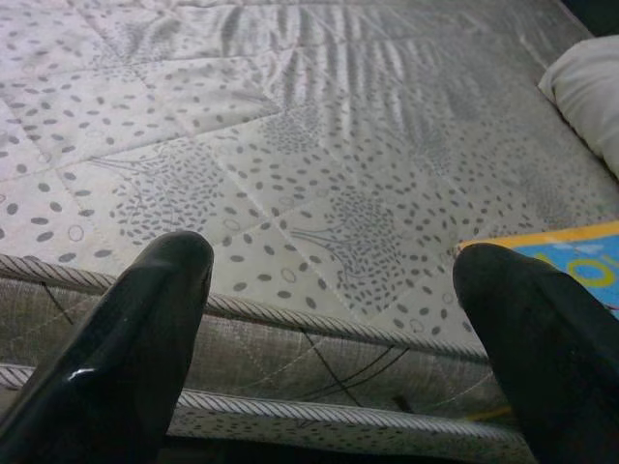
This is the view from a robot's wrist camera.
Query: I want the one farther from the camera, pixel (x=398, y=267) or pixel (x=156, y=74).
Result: pixel (x=156, y=74)
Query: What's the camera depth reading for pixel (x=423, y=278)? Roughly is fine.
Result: 0.31 meters
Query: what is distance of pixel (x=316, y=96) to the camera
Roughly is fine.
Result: 0.43 meters
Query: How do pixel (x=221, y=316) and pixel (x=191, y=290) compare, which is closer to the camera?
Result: pixel (x=191, y=290)
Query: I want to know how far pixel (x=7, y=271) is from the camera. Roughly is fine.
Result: 0.22 meters
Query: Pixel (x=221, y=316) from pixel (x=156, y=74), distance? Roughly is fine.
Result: 0.25 meters
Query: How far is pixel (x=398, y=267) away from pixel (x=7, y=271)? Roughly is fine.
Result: 0.26 meters
